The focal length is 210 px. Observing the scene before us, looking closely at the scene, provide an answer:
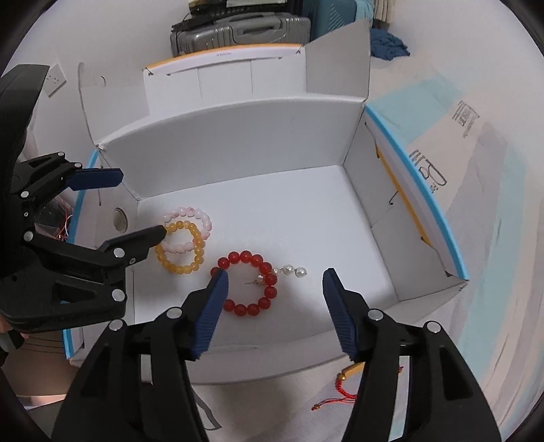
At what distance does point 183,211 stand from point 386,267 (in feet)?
0.897

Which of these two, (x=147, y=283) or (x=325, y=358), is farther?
(x=147, y=283)

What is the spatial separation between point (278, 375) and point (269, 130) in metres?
0.237

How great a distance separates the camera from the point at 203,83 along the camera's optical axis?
0.336m

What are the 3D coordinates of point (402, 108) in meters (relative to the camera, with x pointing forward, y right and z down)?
(0.438, 0.344, -0.307)

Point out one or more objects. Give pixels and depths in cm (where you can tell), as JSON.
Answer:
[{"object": "red bead bracelet", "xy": [245, 256]}, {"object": "pearl earring", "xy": [292, 271], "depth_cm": 23.4}, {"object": "yellow bead bracelet", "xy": [177, 268]}, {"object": "pink-white bracelet", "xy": [201, 214]}, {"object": "red cord bracelet", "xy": [340, 390]}, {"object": "open white cardboard box", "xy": [237, 135], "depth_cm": 22.8}]

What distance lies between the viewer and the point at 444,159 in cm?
36.8

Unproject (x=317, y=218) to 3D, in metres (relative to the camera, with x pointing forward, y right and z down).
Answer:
(0.269, 0.051, -0.003)

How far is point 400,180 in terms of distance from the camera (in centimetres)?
18.8

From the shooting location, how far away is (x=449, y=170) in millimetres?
352

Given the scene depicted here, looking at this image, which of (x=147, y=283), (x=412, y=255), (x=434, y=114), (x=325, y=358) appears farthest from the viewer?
(x=434, y=114)

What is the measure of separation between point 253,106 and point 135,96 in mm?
263

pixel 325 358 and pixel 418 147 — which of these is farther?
pixel 418 147

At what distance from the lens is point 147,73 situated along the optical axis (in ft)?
0.940

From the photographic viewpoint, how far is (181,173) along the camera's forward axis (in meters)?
0.254

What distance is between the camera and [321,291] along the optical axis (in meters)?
0.225

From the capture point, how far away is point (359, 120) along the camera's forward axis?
0.234 meters

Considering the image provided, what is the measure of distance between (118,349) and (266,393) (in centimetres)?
19.7
